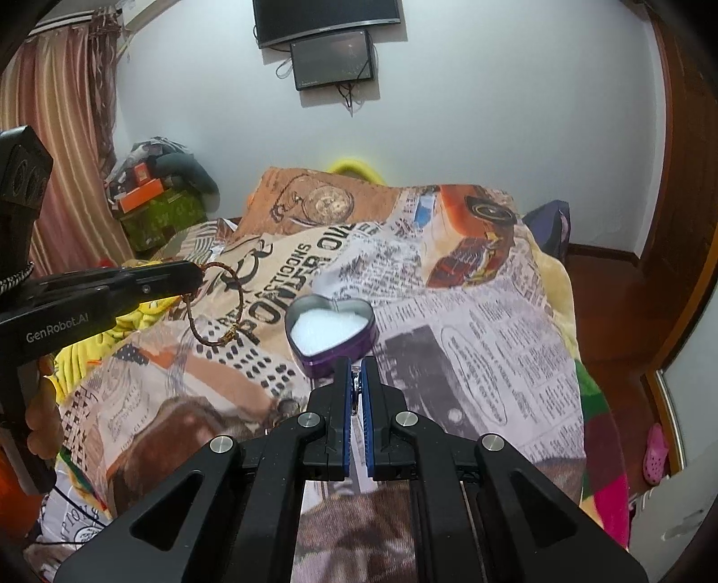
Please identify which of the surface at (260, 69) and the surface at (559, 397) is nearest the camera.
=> surface at (559, 397)
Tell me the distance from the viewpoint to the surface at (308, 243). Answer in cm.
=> 45.8
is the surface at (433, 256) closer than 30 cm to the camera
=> no
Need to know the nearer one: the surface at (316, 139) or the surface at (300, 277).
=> surface at (300, 277)
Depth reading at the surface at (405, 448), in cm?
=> 7.0
